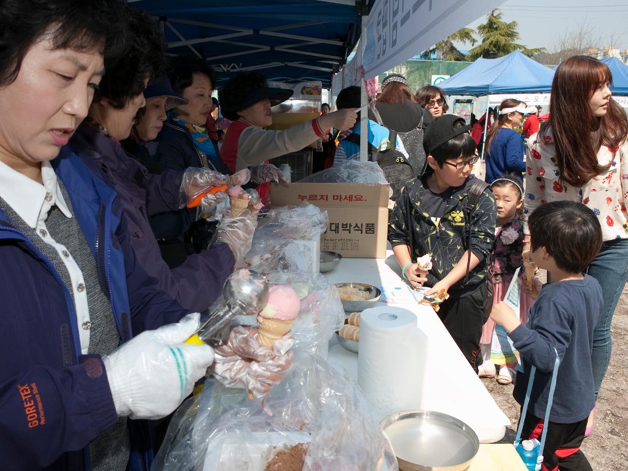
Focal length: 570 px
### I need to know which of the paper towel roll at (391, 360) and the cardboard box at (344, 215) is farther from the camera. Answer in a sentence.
The cardboard box is further away.

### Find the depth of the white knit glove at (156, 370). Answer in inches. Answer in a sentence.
It's about 30.2 inches away.

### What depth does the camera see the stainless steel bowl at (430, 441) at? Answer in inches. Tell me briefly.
Approximately 38.1 inches.

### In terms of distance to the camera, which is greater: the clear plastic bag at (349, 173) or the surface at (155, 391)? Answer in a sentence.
The clear plastic bag at (349, 173) lies farther out.

